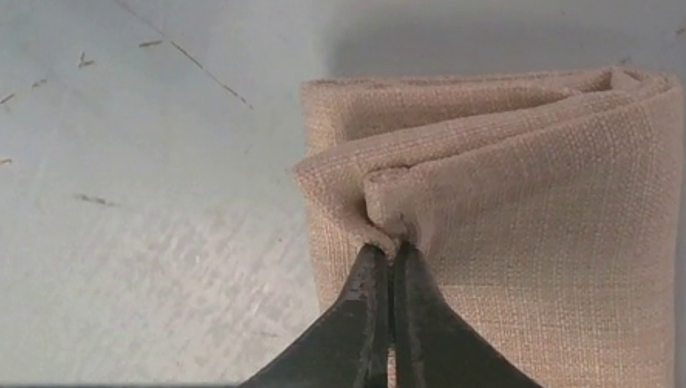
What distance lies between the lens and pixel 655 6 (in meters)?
0.14

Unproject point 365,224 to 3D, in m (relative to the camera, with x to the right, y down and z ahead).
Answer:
(0.005, 0.006, 0.141)

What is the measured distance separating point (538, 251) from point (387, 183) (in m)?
0.04

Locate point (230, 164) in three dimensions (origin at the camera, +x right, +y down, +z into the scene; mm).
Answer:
(-29, -8, 177)

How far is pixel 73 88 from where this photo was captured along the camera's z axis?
18.1 centimetres

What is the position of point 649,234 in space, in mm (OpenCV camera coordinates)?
(67, 9, 139)

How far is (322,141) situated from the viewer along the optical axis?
156mm

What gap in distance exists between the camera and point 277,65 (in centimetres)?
16.7

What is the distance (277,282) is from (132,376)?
0.190 ft

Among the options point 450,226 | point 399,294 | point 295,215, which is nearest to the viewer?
point 399,294

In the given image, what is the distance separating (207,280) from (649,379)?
0.388 feet

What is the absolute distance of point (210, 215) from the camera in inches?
7.20

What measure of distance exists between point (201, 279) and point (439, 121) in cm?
8.5

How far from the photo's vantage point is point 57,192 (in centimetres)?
19.2

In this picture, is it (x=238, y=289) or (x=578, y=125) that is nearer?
(x=578, y=125)

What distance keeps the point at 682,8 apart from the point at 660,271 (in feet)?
0.19

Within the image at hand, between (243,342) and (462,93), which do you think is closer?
(462,93)

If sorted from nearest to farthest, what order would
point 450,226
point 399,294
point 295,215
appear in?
point 399,294, point 450,226, point 295,215

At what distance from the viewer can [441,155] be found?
0.13 metres

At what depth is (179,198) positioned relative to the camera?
184 mm

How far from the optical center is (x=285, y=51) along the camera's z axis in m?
0.17

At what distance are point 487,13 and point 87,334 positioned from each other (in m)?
0.15

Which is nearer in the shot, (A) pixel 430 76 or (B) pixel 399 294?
(B) pixel 399 294
